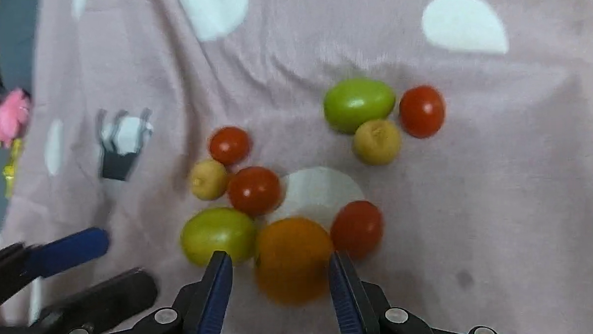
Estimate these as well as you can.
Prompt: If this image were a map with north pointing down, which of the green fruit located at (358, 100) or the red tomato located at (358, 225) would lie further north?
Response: the red tomato

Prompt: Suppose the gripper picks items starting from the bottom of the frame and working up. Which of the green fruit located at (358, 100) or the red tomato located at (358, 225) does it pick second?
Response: the green fruit

